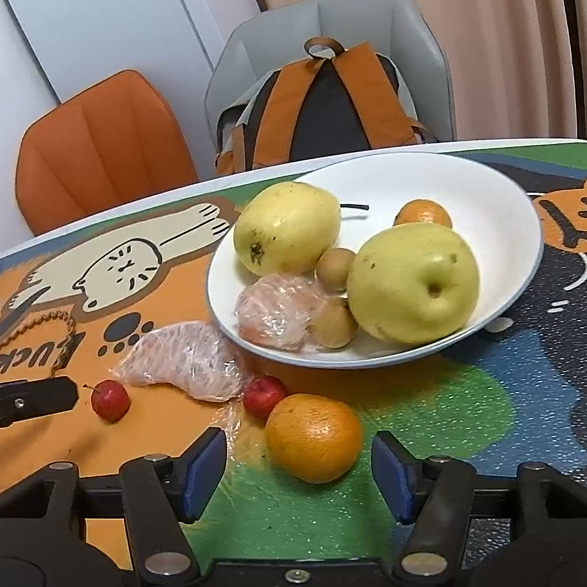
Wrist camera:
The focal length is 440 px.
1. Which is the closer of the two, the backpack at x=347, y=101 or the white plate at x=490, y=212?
the white plate
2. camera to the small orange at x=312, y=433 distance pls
approximately 17.7 centimetres
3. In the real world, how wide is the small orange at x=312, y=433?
approximately 4.2 centimetres
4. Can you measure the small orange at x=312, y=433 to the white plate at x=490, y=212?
approximately 18.6 centimetres
